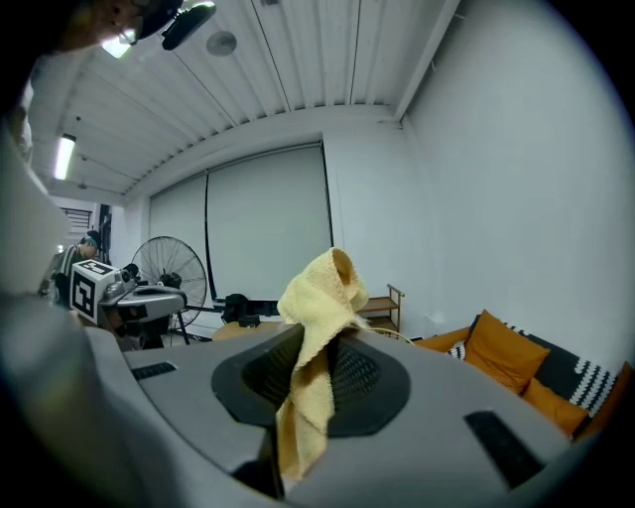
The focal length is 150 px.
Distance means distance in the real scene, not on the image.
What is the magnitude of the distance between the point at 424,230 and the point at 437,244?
0.697 ft

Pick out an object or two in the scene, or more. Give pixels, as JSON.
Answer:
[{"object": "cloth", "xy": [316, 303]}]

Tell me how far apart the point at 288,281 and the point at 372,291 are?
39.38 inches

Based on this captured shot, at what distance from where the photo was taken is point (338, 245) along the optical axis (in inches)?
61.61

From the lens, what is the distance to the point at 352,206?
1.546 metres

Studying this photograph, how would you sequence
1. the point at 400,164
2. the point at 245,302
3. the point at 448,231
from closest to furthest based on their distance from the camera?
the point at 448,231 < the point at 400,164 < the point at 245,302

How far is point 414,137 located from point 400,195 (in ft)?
2.538

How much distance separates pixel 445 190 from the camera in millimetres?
1117

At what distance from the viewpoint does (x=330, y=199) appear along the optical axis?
61.56 inches

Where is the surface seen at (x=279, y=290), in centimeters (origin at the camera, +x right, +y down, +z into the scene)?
(-49.9, 49.4, 183.3)

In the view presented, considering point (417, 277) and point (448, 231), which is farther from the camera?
point (417, 277)

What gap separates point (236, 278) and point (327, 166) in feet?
6.030

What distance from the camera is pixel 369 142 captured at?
151.0 centimetres

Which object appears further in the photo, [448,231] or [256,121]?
[256,121]

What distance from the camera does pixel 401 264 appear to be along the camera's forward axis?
59.49 inches

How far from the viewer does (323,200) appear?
1754mm

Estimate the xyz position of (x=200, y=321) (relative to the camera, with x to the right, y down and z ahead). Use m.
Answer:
(-1.721, 1.034, 1.741)

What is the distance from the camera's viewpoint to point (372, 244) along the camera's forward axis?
5.038ft
